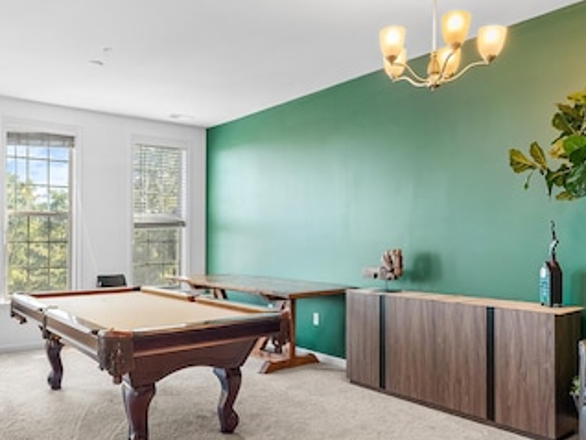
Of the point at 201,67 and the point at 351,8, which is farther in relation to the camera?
the point at 201,67

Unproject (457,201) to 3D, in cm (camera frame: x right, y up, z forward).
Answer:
(129, 13, 437)

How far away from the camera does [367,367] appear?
4.35 meters

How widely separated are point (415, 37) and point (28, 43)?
3030 millimetres

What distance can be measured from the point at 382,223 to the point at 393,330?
1.13 meters

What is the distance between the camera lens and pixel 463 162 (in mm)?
4340

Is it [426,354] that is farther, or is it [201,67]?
[201,67]

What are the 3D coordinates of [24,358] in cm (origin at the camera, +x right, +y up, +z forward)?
(-282, -145, 502)

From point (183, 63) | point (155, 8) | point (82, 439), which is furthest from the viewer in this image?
point (183, 63)

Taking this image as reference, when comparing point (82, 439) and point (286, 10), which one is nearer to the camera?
point (82, 439)

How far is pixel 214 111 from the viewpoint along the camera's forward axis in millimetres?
6262

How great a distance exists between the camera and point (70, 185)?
5.93 meters

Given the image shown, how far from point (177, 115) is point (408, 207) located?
319 cm

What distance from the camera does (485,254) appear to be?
4.17 metres

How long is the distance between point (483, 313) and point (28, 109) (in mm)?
5070

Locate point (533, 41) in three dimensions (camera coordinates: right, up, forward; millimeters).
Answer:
(1653, 1234, 3963)

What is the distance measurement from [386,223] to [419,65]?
4.55 feet

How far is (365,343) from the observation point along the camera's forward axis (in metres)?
4.39

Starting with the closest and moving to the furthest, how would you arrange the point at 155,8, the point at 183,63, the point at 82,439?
1. the point at 82,439
2. the point at 155,8
3. the point at 183,63

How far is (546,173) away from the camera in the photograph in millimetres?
3357

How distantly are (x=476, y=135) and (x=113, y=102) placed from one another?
12.5 ft

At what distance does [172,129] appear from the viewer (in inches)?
269

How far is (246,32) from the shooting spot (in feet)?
13.0
